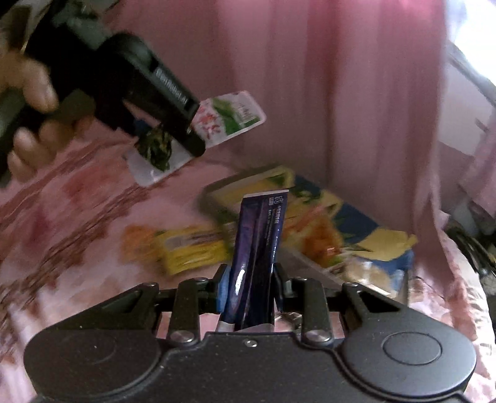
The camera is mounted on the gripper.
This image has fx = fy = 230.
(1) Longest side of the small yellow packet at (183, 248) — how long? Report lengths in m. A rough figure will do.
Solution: around 0.09m
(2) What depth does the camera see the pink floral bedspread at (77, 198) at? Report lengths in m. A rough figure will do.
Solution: around 0.29m
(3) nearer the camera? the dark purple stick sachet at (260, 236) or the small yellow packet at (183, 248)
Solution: the dark purple stick sachet
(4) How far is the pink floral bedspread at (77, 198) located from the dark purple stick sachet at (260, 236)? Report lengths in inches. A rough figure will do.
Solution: around 13in
